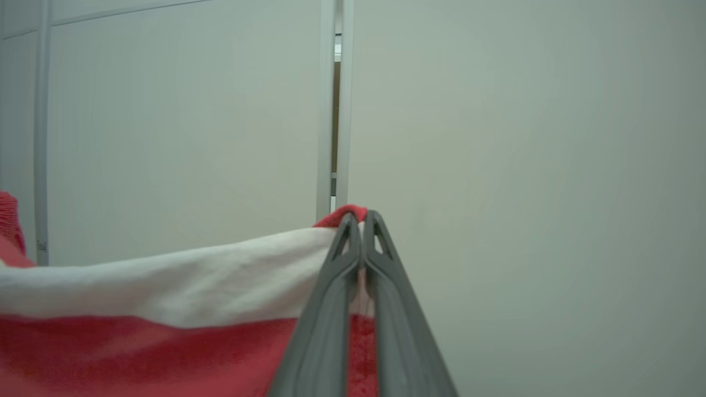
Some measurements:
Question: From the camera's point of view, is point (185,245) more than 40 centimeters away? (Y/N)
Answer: Y

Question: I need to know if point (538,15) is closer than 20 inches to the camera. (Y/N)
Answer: N

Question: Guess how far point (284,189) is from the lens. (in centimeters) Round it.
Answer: 74 centimeters

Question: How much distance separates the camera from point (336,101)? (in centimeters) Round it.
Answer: 72 centimeters

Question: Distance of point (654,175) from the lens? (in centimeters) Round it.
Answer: 58 centimeters

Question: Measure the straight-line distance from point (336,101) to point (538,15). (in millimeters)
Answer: 515 millimeters

